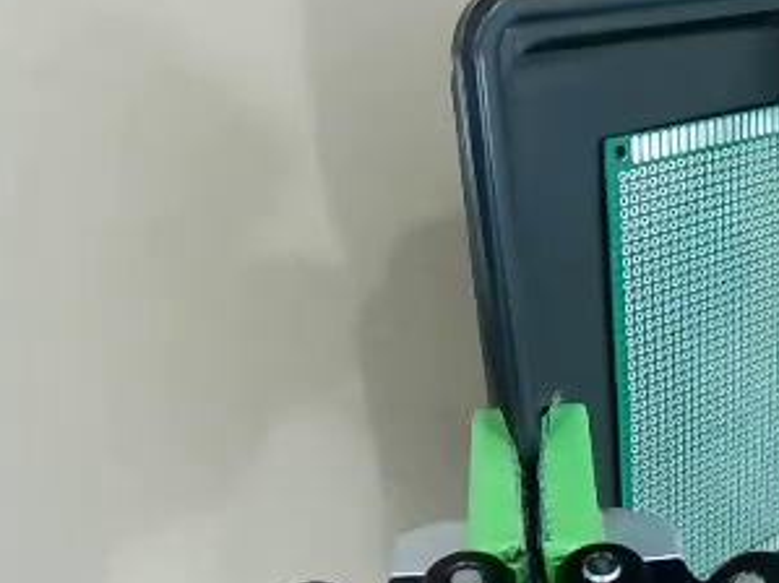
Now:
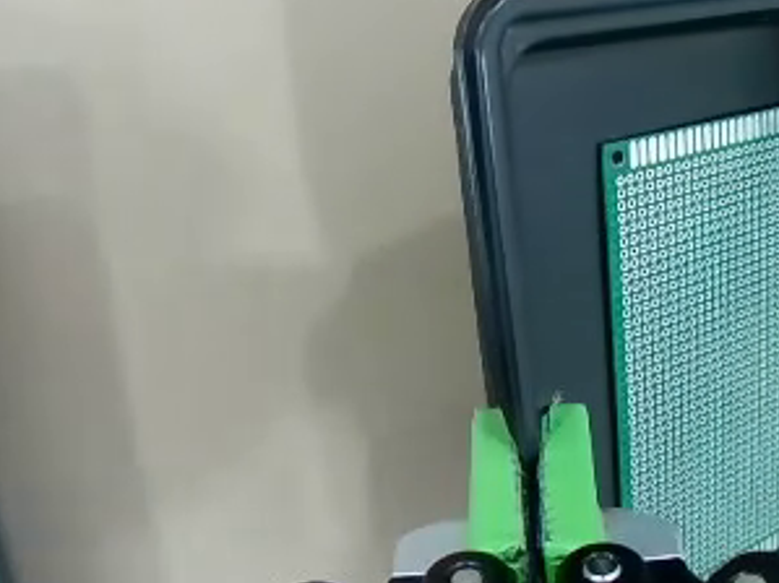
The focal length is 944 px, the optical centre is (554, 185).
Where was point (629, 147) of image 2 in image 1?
moved
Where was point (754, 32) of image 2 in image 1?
moved
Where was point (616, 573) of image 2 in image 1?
on the gripper
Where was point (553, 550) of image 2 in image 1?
on the gripper
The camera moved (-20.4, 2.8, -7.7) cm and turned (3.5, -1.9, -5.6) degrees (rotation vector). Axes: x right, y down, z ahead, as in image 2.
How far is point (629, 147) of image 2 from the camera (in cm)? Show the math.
Match in image 1: it moved, so can't triangulate
Depth ≈ 16.9 cm
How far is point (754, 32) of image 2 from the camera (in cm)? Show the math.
Match in image 1: it moved, so can't triangulate
Depth ≈ 18.2 cm
